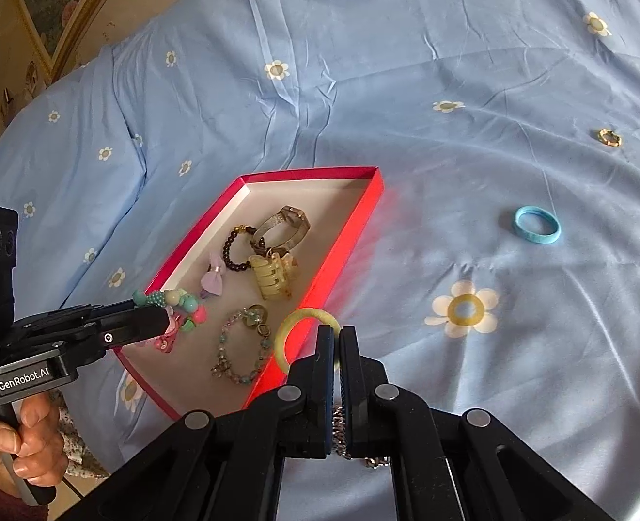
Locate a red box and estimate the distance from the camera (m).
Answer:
(306, 172), 0.336 m

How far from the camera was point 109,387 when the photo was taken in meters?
0.281

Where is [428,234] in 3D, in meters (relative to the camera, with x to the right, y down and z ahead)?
(0.088, -0.021, 0.232)

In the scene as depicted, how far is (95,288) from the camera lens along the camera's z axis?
50.7 cm

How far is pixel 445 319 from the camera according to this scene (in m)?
0.179

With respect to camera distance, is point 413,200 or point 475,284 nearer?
point 475,284

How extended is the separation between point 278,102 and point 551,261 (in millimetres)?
519

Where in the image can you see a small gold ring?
(609, 137)

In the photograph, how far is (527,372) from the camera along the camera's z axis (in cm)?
12.8

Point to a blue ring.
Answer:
(537, 239)

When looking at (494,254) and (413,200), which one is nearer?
(494,254)

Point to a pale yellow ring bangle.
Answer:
(297, 314)

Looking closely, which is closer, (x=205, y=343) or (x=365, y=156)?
(x=205, y=343)

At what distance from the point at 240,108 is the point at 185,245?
1.172 ft

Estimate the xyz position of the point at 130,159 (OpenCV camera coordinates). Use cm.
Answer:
(-56.9, -29.7, 72.3)

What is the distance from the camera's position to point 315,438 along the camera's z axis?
0.219ft

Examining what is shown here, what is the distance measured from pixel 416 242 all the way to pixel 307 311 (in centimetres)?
12.6

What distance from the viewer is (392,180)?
29.9 centimetres

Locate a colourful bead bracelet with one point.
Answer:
(180,301)

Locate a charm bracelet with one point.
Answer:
(239, 350)

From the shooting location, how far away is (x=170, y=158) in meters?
0.693

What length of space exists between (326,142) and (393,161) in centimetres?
12.8

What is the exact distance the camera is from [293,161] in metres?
0.446
